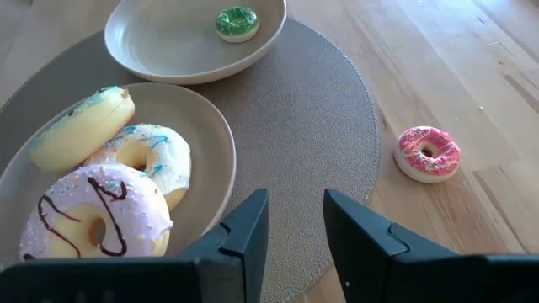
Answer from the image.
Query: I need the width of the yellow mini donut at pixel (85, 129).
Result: About 1.2 in, judging by the image.
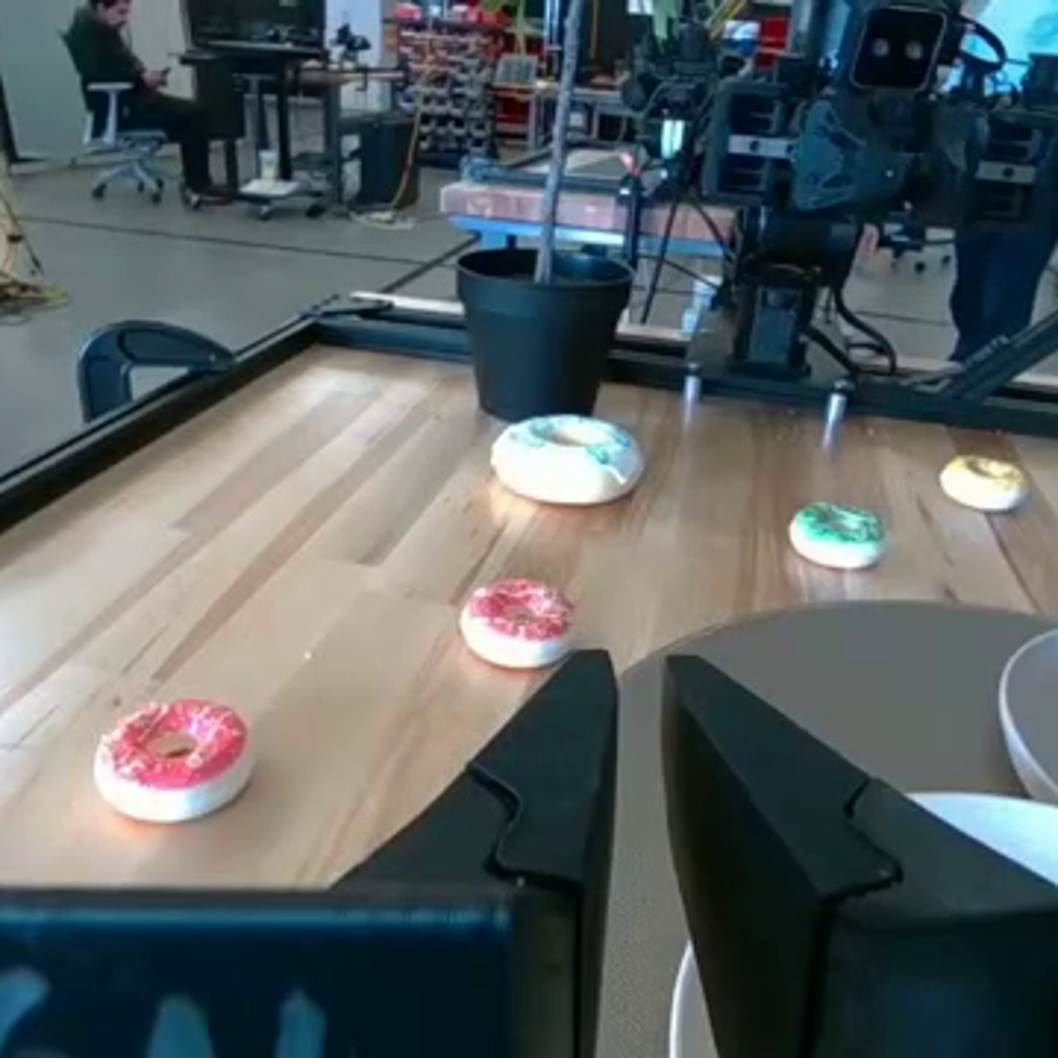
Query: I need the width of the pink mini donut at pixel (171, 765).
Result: About 2.0 in, judging by the image.
